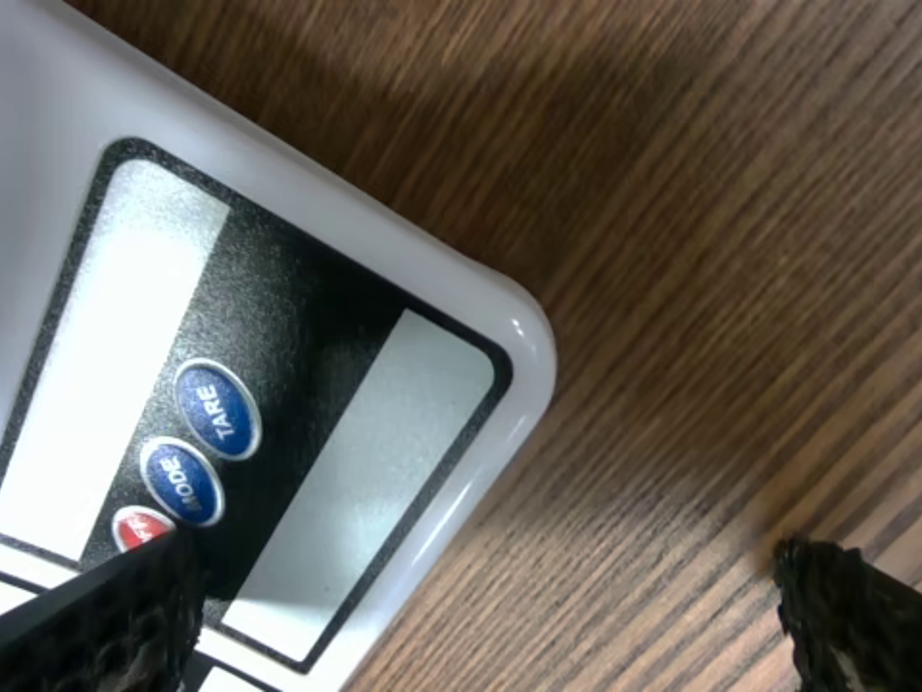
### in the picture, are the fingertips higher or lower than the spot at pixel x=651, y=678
In the picture, the fingertips appear higher than the spot at pixel x=651, y=678.

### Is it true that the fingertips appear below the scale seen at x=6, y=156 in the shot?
Yes.

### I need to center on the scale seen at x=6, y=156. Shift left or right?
Left, judging by the image.

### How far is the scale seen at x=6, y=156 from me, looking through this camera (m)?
0.073 m from the camera.

